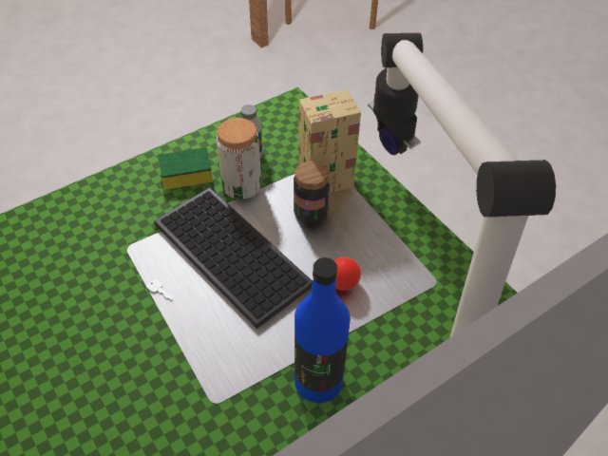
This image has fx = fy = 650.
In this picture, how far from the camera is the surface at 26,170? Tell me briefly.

I'd estimate 236.2 centimetres.

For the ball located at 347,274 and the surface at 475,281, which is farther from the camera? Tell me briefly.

The ball located at 347,274, it's more distant.

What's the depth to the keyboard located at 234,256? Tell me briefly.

I'd say 115.9 centimetres.

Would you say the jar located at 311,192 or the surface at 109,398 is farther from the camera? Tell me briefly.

That would be the jar located at 311,192.

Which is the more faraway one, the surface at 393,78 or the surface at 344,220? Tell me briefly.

The surface at 344,220, it's more distant.

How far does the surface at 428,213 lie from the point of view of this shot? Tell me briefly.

The surface at 428,213 sits about 125.3 centimetres away.

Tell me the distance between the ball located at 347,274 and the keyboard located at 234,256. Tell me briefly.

About 20.8 centimetres apart.

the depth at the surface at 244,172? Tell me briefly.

120.8 centimetres or so.

